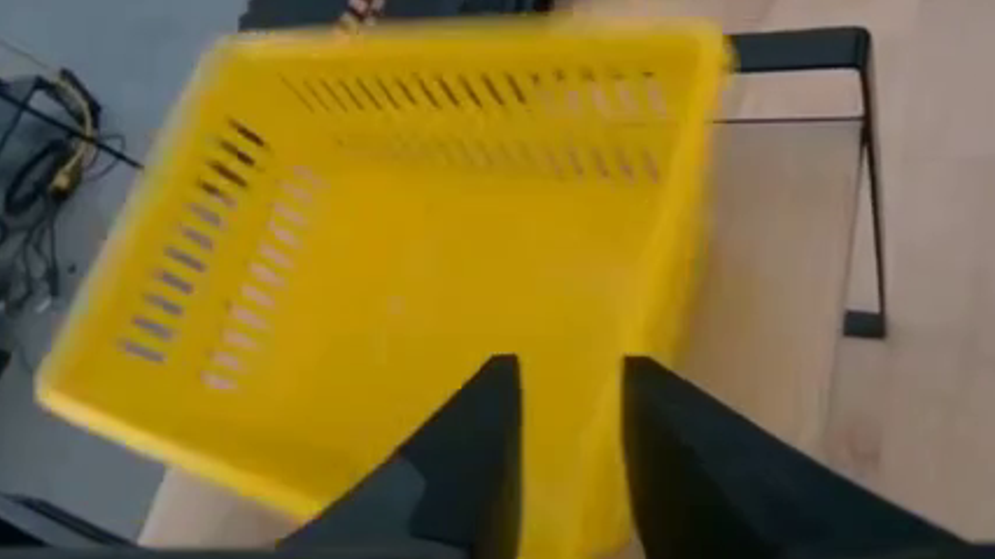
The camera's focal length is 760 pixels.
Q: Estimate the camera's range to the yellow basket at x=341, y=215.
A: 0.255 metres.
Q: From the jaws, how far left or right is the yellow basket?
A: 0.066 metres left.
